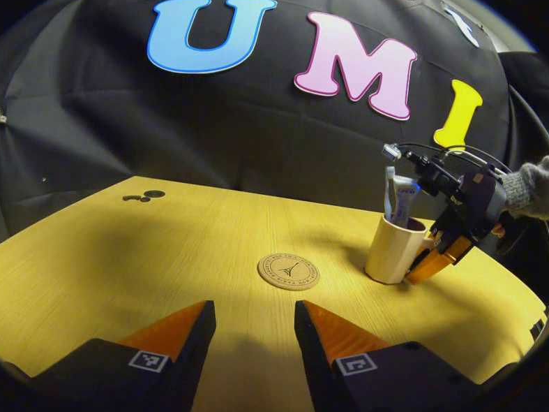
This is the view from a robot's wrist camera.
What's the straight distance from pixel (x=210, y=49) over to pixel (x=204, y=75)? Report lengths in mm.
Around 81 mm, point to point.
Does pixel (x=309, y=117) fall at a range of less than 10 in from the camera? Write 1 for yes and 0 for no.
0
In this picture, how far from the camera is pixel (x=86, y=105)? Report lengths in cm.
Depth: 39.7 cm.
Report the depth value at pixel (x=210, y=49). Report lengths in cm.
It's about 38.6 cm away.
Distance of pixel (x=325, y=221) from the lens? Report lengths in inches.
21.0 in or so.
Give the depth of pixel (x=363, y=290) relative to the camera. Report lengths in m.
Roughly 0.290 m.
